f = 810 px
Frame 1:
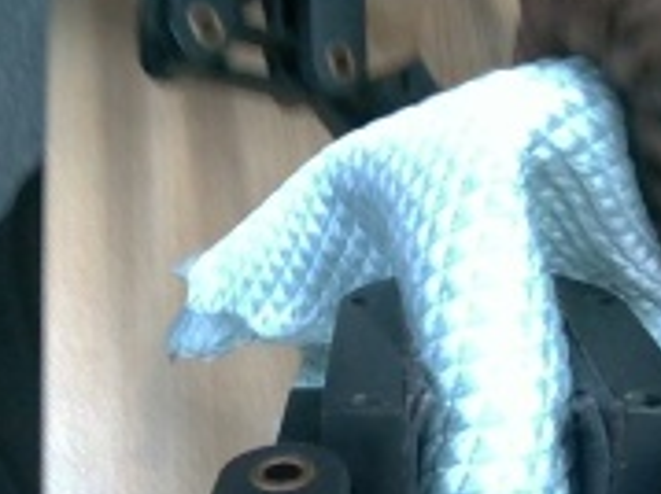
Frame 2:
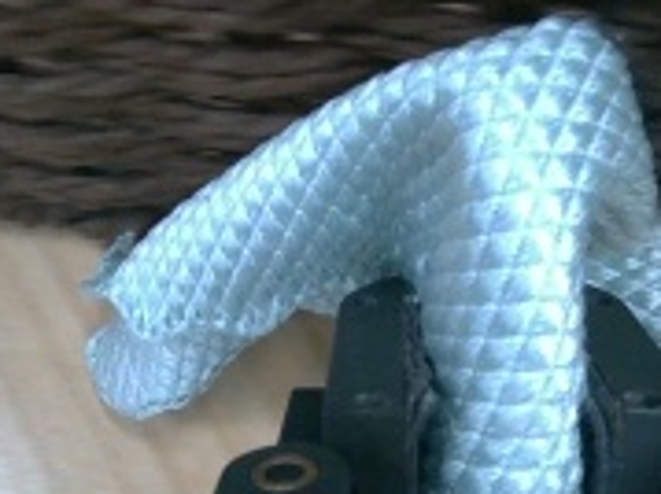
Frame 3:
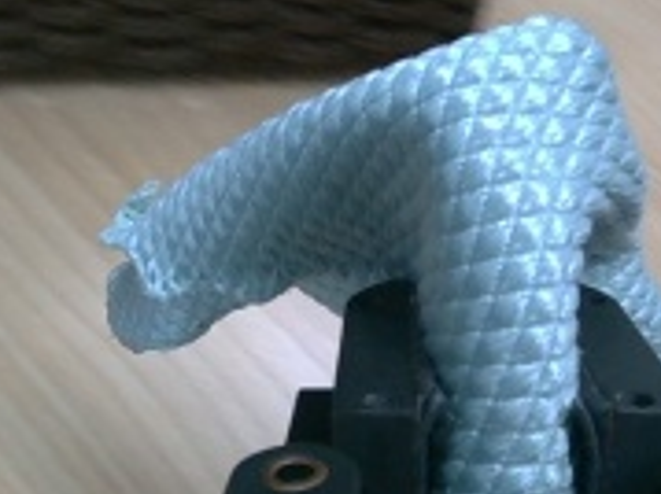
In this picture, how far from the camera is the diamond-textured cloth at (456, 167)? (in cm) 7.9 cm.
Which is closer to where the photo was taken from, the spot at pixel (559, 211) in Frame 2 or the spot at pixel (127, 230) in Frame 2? The spot at pixel (559, 211) in Frame 2.
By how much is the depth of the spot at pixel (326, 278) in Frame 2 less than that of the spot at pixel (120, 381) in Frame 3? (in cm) 14.1 cm.
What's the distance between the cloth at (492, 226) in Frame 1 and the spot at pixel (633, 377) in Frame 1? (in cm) 2.1 cm.
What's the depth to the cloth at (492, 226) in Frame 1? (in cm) 8.2 cm.
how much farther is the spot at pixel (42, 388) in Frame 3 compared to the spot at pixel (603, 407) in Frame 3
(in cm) 16.0 cm.
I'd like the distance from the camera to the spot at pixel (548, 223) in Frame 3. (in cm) 7.7 cm.
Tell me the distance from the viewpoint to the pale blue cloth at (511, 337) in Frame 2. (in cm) 7.4 cm.
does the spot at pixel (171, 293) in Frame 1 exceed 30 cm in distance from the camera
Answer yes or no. No.
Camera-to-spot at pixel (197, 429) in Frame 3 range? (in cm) 22.9 cm.
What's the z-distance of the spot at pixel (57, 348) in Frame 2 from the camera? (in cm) 12.9 cm.
